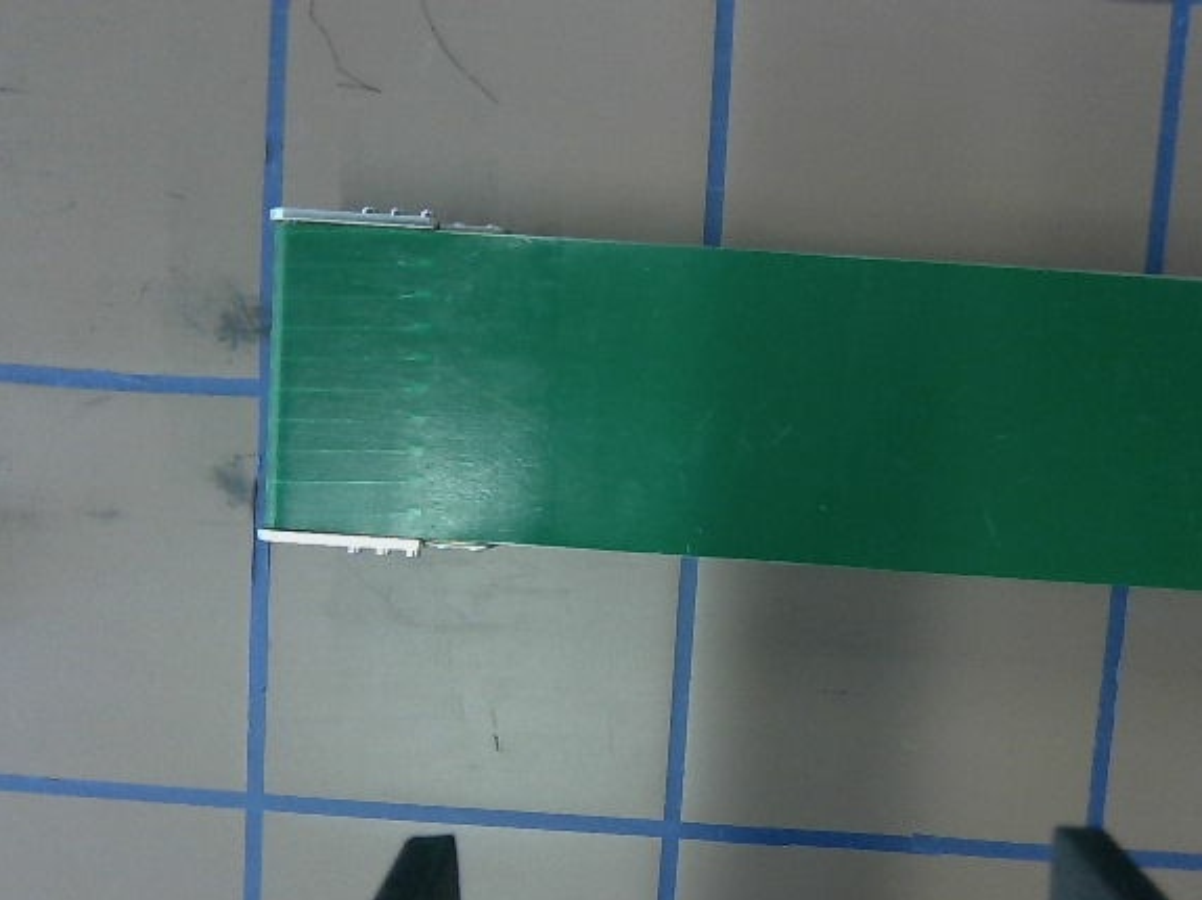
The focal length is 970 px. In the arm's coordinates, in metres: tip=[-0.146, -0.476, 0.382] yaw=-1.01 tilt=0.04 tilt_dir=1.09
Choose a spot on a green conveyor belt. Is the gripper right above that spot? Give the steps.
Green conveyor belt: pixel (981, 419)
Going straight down, the gripper lands at: (709, 561)
Error right in the image ≈ 0.130 m
Error up in the image ≈ 0.077 m
Image right, in the arm's axes = (cos(yaw), sin(yaw)) = (cos(-1.01), sin(-1.01)) = (0.532, -0.847)
Image up, in the arm's axes = (-sin(yaw), cos(yaw)) = (0.847, 0.532)
Move = error right · image right + error up · image up = 0.130 · (0.532, -0.847) + 0.077 · (0.847, 0.532) = (0.134, -0.069) m
Target = tip + move = (-0.146, -0.476) + (0.134, -0.069) = (-0.012, -0.545) m
Distance to move = √(0.134² + (-0.069)²) = 0.151 m
Lined up (within 0.02 m)? 0.151 ≥ 0.02, so no
